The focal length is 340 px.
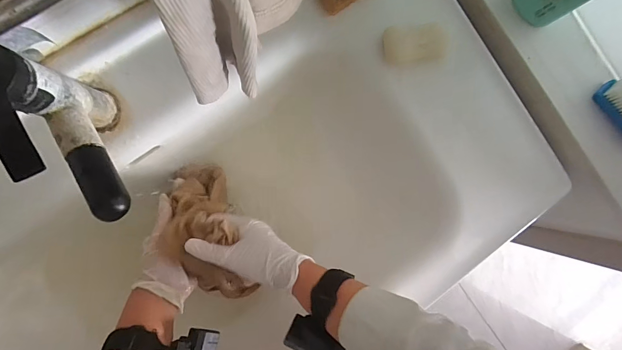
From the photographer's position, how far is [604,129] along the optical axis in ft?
1.429

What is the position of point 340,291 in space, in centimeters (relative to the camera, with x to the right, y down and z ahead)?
(3.1, 11.9, 34.7)

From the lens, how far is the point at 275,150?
0.549 meters

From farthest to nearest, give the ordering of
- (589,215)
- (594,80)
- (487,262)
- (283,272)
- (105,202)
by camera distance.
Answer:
(487,262)
(589,215)
(594,80)
(283,272)
(105,202)

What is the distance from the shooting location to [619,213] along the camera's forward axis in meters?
0.447

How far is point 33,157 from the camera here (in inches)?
9.24

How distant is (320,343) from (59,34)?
16.17 inches

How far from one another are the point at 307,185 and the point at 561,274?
135.0 cm

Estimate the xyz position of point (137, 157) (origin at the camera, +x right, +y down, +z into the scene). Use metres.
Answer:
(-0.209, -0.021, 0.423)

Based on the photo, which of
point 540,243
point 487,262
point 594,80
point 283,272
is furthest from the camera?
point 487,262

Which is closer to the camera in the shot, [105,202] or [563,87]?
[105,202]

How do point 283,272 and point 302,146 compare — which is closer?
point 283,272

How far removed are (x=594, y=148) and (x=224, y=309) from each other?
569 millimetres

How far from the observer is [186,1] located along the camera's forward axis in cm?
19.7

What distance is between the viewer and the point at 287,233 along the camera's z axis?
1.818 ft

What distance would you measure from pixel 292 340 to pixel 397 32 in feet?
1.266

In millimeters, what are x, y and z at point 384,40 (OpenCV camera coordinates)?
(94, -170, 424)

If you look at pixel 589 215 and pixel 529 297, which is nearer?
pixel 589 215

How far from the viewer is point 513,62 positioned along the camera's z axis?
17.27 inches

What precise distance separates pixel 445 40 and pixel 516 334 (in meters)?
1.371

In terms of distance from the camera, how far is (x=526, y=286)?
1.335 meters

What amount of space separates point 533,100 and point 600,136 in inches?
4.10

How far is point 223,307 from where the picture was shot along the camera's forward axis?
0.510 metres
